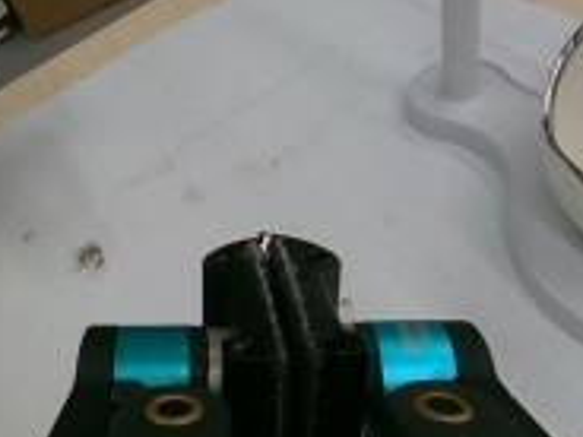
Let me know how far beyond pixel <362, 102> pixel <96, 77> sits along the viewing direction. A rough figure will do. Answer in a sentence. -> Behind pixel <362, 102>, at a greater camera distance, sits pixel <96, 77>, by 8 cm.
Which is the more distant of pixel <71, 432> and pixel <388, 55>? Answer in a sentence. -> In terms of distance to the camera, between pixel <71, 432> and pixel <388, 55> the larger belongs to pixel <388, 55>.
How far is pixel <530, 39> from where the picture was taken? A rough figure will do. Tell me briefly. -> Measured from the camera, pixel <530, 39> is 47 cm away.
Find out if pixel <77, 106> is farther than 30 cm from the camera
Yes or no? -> Yes.
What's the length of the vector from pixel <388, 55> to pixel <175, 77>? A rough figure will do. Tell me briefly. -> The Euclidean distance from pixel <388, 55> to pixel <175, 77> measures 15 cm.
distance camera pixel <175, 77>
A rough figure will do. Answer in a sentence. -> Judging by eye, pixel <175, 77> is 51 cm from the camera.
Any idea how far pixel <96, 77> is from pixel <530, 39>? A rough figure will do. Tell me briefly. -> Between pixel <96, 77> and pixel <530, 39>, the distance is 31 cm.
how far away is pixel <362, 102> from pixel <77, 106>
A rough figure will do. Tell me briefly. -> Pixel <77, 106> and pixel <362, 102> are 21 cm apart.
